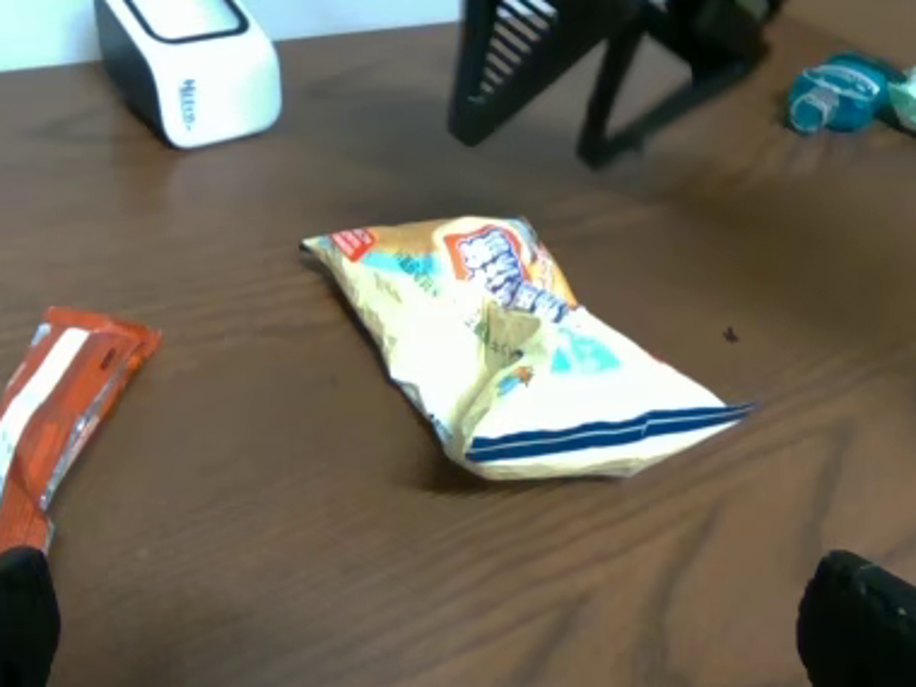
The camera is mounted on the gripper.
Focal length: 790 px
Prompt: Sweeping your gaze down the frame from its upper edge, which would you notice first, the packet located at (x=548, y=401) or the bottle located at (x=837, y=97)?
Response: The bottle.

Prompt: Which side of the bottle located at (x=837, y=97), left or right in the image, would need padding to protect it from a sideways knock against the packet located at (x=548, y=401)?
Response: Left.

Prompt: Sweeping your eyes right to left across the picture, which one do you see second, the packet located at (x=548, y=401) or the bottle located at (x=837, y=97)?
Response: The packet.

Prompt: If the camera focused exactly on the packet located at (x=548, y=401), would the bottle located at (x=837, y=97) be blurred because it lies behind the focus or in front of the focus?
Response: Behind the focus.

